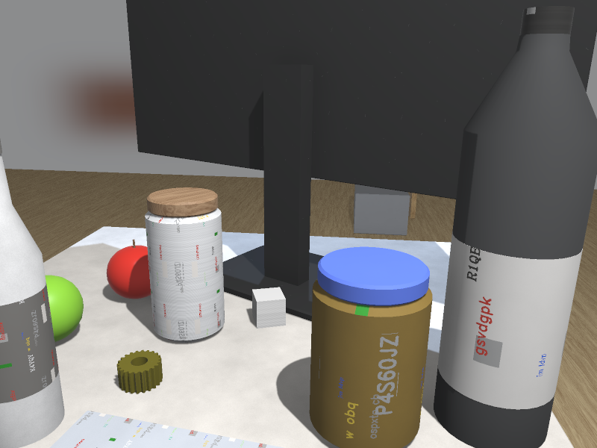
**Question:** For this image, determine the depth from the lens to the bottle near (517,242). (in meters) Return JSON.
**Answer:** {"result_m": 0.321}

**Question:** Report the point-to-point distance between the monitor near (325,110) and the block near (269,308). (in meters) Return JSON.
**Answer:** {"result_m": 0.237}

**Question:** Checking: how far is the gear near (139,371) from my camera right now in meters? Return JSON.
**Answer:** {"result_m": 0.425}

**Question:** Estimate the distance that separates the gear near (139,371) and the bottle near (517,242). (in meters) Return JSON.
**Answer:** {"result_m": 0.321}

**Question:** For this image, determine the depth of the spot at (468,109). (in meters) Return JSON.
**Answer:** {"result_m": 0.485}

